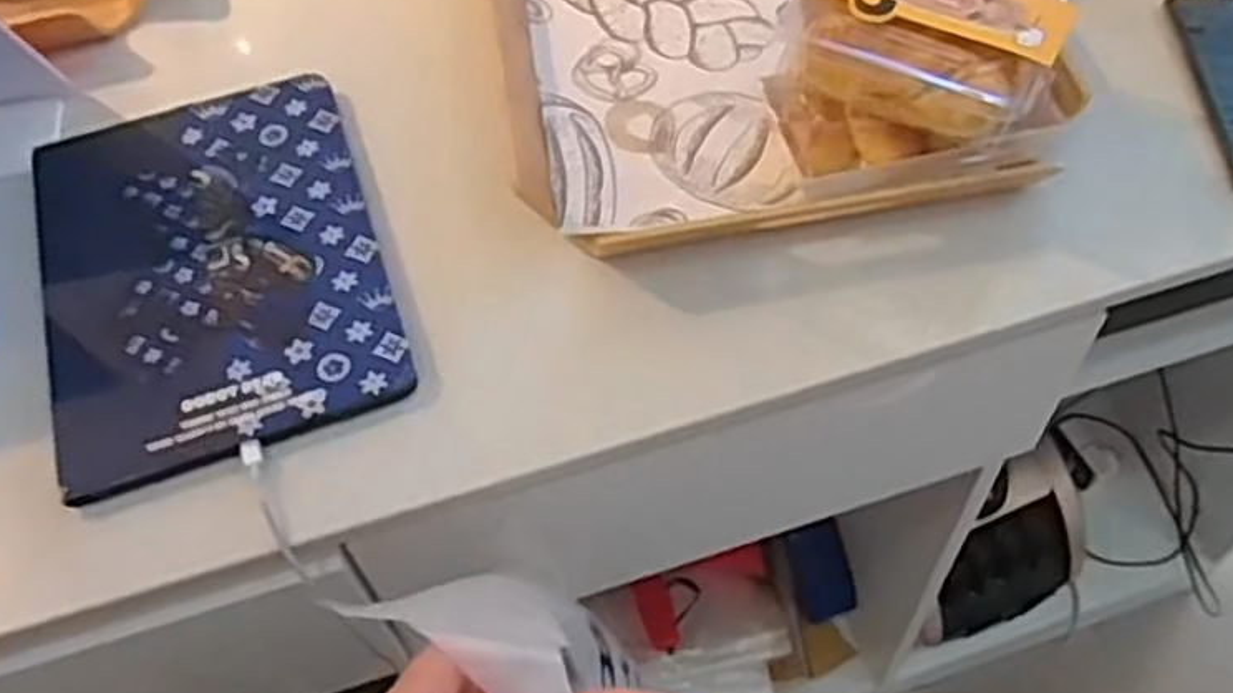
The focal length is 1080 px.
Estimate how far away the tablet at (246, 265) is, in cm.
59.1
